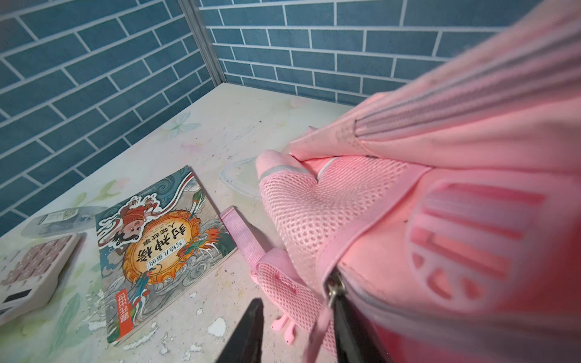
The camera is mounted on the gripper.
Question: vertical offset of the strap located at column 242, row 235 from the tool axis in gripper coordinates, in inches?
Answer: 4.1 down

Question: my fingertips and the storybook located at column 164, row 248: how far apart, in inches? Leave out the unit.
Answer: 11.7

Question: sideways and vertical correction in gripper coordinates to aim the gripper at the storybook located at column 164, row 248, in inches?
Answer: 7.8 left, 5.1 down

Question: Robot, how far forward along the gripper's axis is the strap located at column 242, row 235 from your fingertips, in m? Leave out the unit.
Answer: 0.181

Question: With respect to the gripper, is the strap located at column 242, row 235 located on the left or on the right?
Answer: left

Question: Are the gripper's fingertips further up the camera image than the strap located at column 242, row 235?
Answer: no

